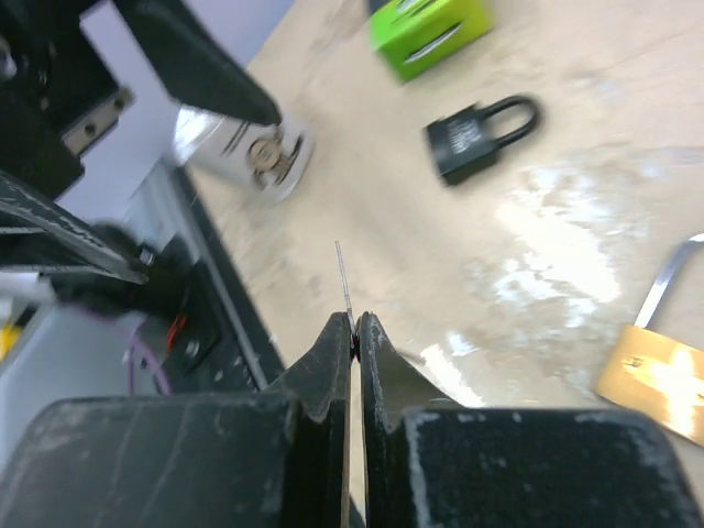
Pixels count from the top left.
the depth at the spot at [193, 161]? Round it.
42 cm.
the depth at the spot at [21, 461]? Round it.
3 cm.
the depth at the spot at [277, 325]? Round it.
43 cm.
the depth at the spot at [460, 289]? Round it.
33 cm.
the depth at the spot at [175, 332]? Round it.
51 cm.
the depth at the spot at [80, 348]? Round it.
66 cm.
